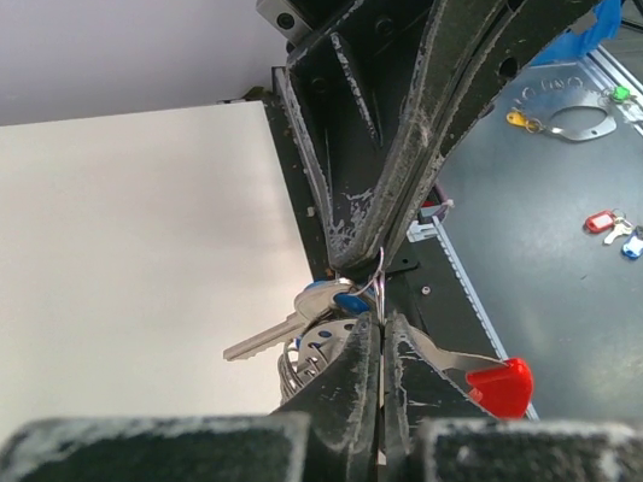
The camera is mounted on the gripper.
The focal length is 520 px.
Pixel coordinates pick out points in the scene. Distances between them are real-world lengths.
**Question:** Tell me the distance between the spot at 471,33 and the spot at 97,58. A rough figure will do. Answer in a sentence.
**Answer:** The actual distance between the spot at 471,33 and the spot at 97,58 is close to 708 millimetres.

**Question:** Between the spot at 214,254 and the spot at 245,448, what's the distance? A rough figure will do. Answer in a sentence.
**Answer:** From the spot at 214,254 to the spot at 245,448 it is 559 millimetres.

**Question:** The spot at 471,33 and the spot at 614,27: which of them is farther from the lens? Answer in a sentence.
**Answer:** Of the pair the spot at 471,33 and the spot at 614,27, the one farther out is the spot at 614,27.

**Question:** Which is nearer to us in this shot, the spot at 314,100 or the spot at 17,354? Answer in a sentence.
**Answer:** In the depth comparison of the spot at 314,100 and the spot at 17,354, the closer one is the spot at 314,100.

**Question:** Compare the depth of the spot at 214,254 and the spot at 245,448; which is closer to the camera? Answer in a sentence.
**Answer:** Between the spot at 214,254 and the spot at 245,448, the one more in the foreground is the spot at 245,448.

